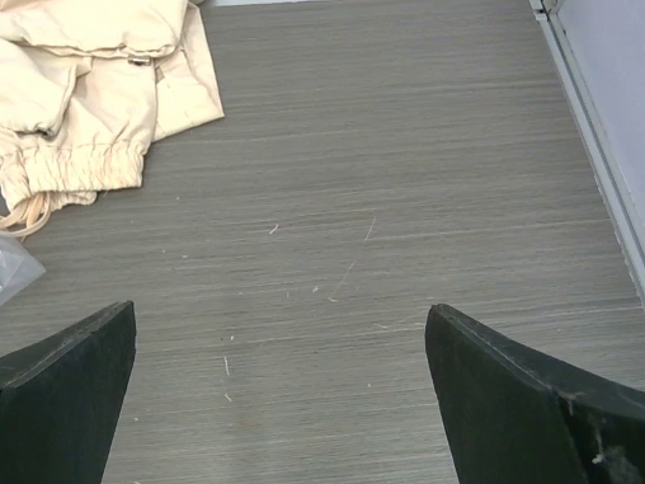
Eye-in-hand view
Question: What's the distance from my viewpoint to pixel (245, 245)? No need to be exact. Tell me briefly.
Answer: The depth is 19 inches.

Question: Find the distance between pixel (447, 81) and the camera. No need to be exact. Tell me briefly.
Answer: Somewhere near 23 inches.

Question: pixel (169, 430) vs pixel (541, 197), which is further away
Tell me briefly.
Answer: Pixel (541, 197) is further away.

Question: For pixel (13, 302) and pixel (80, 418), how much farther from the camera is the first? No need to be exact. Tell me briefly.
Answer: 13 inches farther.

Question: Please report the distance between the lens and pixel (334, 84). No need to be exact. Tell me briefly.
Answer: Close to 22 inches.

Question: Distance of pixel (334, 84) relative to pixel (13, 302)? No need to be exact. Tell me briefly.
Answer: I'd say 16 inches.

